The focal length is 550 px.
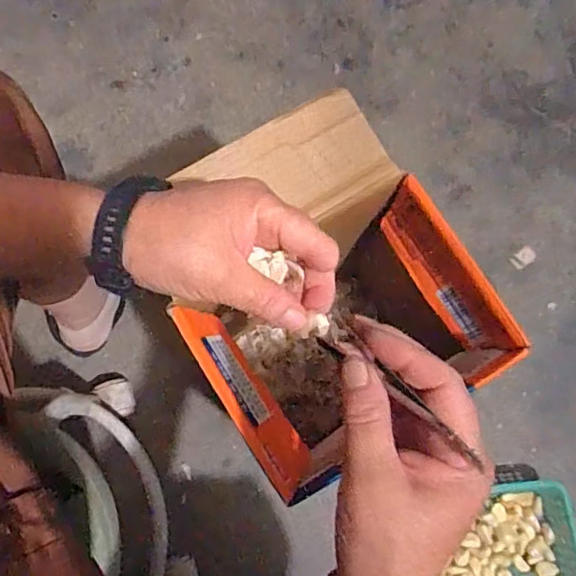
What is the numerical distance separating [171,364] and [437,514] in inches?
21.38

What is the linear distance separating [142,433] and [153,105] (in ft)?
1.57

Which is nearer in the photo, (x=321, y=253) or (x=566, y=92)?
(x=321, y=253)

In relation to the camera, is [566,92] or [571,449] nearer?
[571,449]

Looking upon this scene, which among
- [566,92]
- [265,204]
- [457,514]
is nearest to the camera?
[457,514]

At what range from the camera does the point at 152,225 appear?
267 mm

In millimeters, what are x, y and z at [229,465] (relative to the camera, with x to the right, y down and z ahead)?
(-76, 230, 709)

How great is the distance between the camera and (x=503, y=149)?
2.626ft

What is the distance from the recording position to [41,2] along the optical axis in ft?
2.82

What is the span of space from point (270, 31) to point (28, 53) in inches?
14.68

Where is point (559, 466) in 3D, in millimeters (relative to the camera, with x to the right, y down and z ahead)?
(347, 228, 700)

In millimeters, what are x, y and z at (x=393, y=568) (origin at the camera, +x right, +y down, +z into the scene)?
(46, 123, 241)

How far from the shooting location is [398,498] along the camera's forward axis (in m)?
0.24

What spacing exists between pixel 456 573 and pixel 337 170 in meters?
0.52

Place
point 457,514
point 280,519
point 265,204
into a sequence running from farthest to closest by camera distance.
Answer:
point 280,519, point 265,204, point 457,514

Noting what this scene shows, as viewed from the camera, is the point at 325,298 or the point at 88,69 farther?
the point at 88,69

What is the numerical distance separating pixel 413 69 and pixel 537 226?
0.983 ft

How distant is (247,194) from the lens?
27.7cm

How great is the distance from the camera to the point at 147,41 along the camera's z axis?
849 millimetres

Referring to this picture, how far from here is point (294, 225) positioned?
0.28 meters

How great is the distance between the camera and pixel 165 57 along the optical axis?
845mm

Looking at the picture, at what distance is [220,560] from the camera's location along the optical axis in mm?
657

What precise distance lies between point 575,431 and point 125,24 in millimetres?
881
